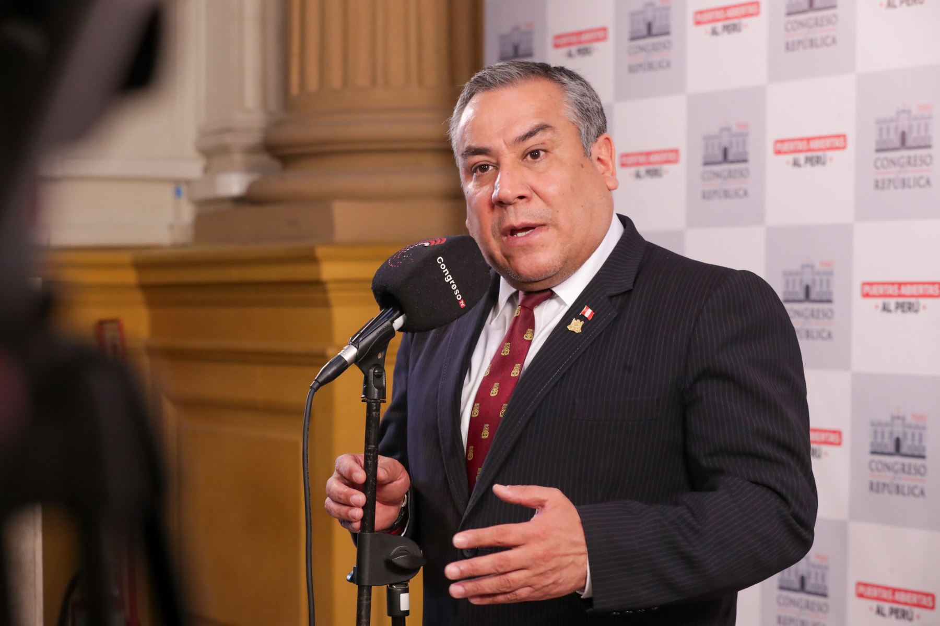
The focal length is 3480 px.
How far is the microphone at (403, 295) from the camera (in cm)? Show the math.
Opposite edges: (317, 374), (488, 288)
True span across the line of sight ≈ 18.3 cm
Span in pixels = √((488 − 317)² + (374 − 288)²) = 191 px
Distance from the camera = focal length × true span ÷ span in pixels = 3480 × 18.3 ÷ 191 = 333.4 cm
